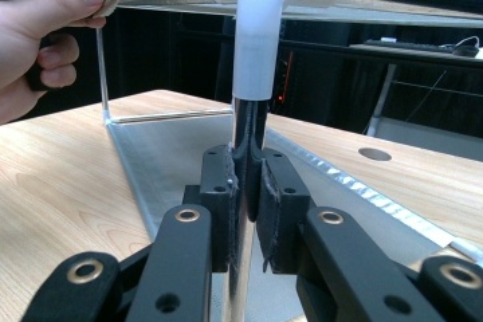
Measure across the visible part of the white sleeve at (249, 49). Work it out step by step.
Actual size ≈ 1.2 cm
Endpoints: (235, 49), (277, 51)
Size in pixels = √((277 - 235)² + (51 - 49)²) = 42 px
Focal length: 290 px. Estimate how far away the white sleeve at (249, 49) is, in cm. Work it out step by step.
Distance = focal length · actual size / size in pixels = 290 · 1.2 / 42 = 8.3 cm
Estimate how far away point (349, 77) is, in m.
1.672
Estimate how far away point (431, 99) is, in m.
1.562
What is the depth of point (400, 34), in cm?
144.4
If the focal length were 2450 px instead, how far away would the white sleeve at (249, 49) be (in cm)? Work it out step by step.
Distance = focal length · actual size / size in pixels = 2450 · 1.2 / 42 = 70.0 cm
